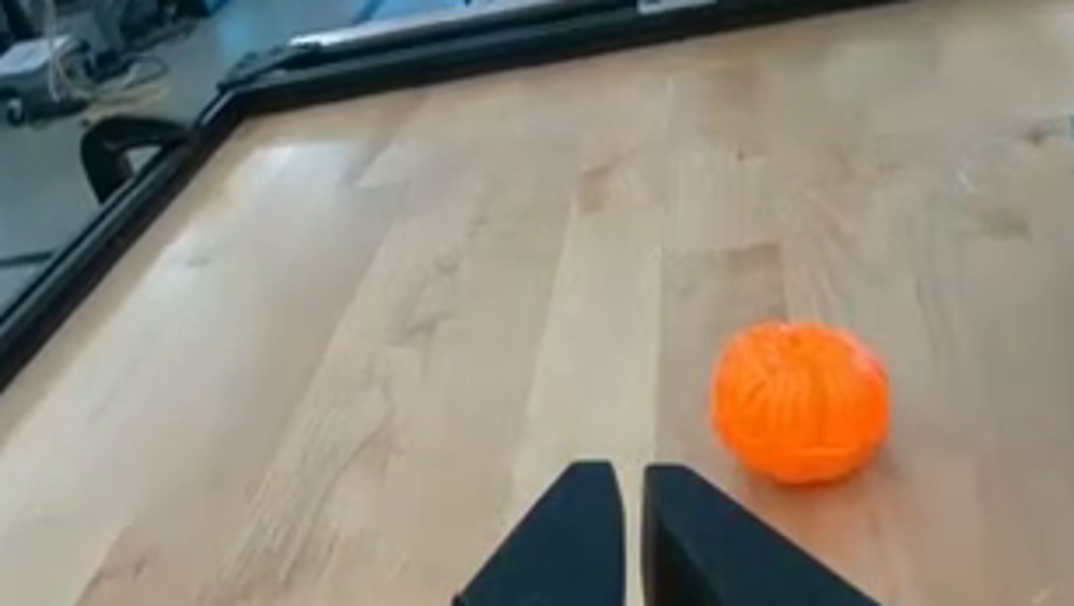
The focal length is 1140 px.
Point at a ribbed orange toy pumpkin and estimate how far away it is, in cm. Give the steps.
Position in the image: (799, 387)
Edges: (711, 402), (886, 402)
Size in pixels = 886 − 711 = 175 px
True size ≈ 5.0 cm
Distance = focal length × true size ÷ size in pixels = 1140 × 5.0 ÷ 175 = 32.6 cm
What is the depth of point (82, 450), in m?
0.459
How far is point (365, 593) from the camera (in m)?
0.349
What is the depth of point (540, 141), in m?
0.631
